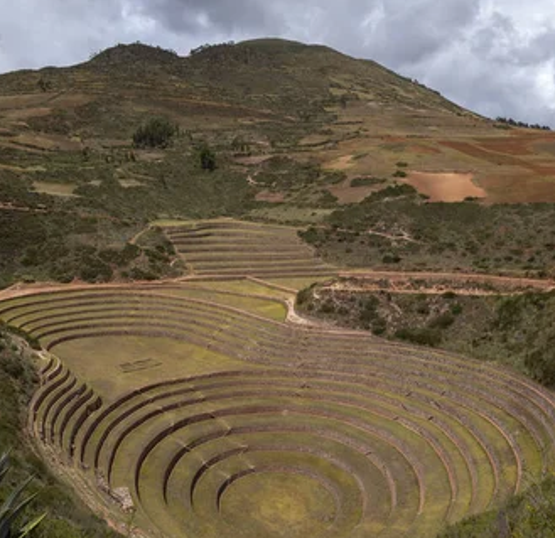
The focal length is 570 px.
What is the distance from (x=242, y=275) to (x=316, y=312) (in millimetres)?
9549

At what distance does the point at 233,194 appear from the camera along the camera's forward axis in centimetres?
5932

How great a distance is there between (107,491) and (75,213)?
3274 cm

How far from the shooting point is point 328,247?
40984mm

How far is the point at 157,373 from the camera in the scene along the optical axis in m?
22.7

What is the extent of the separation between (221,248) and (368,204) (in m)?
14.3

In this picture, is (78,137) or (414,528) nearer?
(414,528)

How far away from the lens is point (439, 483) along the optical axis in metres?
16.1

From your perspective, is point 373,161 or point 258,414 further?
point 373,161

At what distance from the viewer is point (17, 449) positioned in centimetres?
1317

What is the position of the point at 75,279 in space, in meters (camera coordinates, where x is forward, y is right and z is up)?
(34.54, -12.15, -0.69)

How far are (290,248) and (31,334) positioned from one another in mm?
20367

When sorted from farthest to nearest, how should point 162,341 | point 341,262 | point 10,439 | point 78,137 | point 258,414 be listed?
point 78,137, point 341,262, point 162,341, point 258,414, point 10,439

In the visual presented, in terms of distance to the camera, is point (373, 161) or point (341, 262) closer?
point (341, 262)

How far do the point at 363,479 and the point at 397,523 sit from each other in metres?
2.68

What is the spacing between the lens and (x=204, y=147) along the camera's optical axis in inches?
2874

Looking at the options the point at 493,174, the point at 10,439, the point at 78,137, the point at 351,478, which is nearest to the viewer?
the point at 10,439

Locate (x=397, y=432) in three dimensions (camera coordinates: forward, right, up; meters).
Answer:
(19.00, 4.12, -5.61)

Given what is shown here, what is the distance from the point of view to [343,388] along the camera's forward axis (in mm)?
22180

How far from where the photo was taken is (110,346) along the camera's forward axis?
26008 millimetres

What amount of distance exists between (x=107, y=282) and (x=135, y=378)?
14.0 m

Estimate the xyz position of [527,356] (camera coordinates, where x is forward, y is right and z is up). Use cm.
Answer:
(2181, 965, -342)

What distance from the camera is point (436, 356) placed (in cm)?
2349
